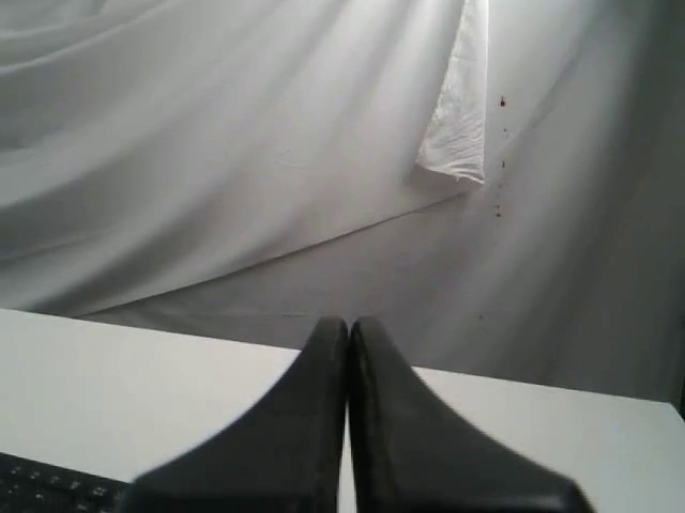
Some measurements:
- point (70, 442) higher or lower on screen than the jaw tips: lower
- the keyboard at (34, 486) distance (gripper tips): 41.7 centimeters
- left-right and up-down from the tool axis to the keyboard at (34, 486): 24.0 centimeters to the left / 25.7 centimeters down
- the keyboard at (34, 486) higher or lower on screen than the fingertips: lower
